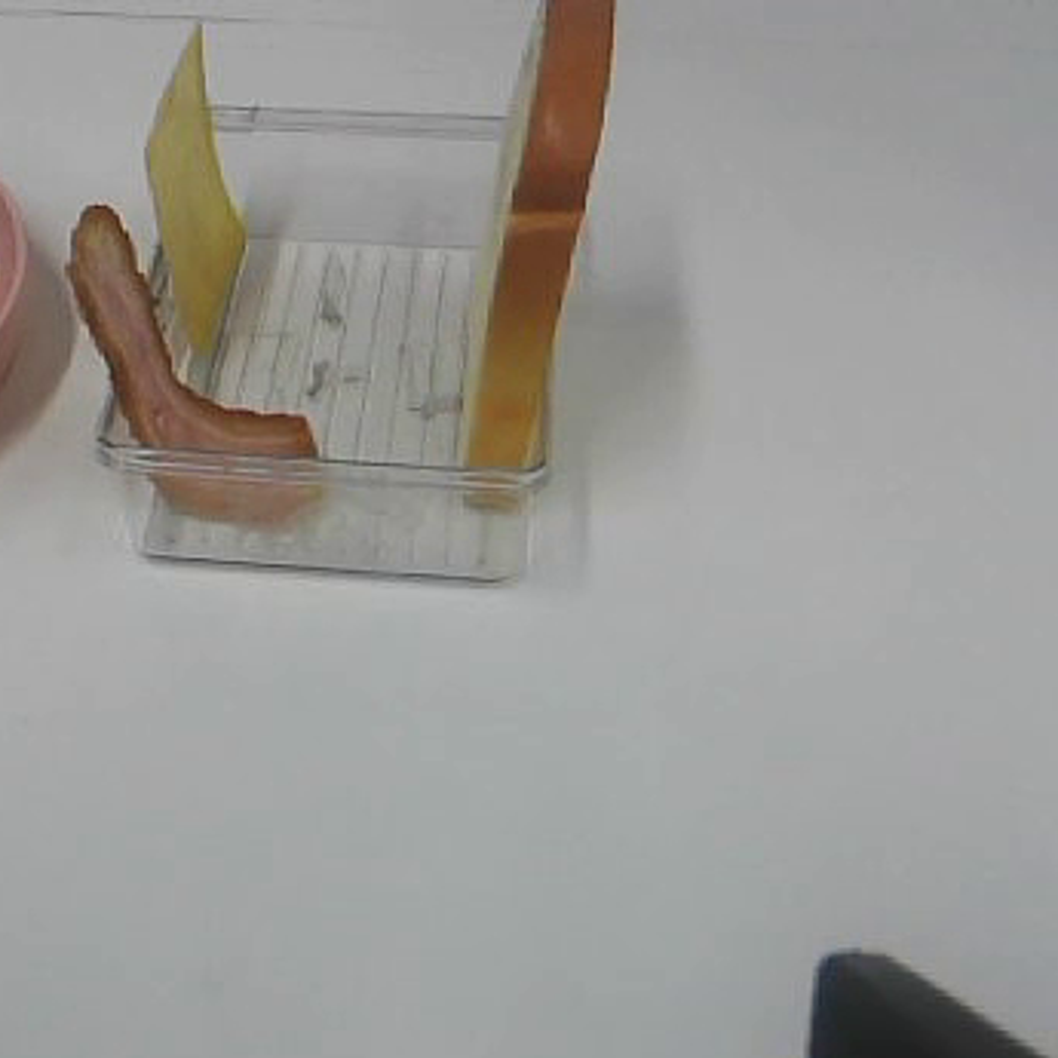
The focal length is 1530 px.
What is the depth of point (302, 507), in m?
0.455
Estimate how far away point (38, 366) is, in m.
0.539
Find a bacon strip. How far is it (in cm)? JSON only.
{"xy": [170, 415], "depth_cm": 46.0}
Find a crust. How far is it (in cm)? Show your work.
Position in the image: (562, 90)
Edges: (493, 223), (575, 239)
Size in pixels = sqrt((575 - 493)**2 + (239 - 223)**2) = 84 px
True size ~ 2.3 cm
Distance = focal length * true size / size in pixels = 1530 * 2.3 / 84 = 41.9 cm
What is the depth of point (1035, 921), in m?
0.389
